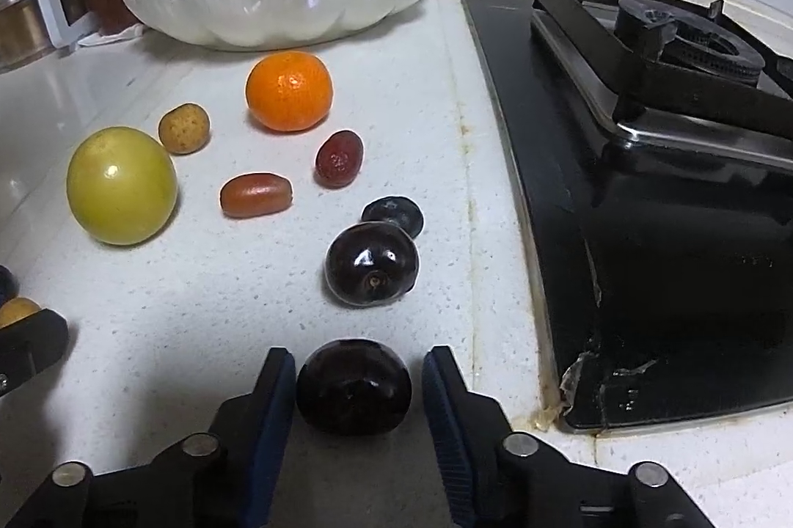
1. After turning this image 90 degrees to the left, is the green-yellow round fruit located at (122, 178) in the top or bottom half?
bottom
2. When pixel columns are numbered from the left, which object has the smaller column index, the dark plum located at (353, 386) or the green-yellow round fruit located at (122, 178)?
the green-yellow round fruit
